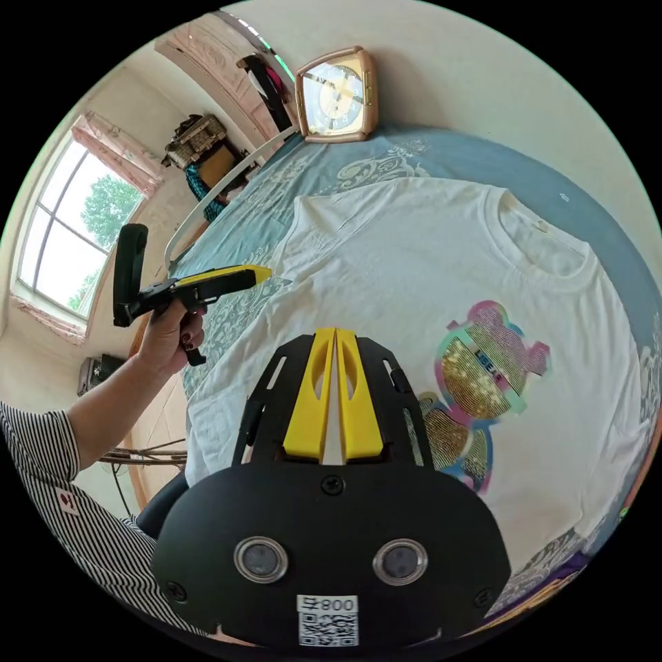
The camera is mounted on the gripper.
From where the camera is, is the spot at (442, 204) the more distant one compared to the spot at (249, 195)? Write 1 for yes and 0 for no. 0
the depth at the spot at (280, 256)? 14.0 inches
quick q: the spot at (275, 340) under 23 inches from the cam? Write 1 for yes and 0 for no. 1
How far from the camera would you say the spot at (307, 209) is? 14.6 inches
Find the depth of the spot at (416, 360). 7.7 inches
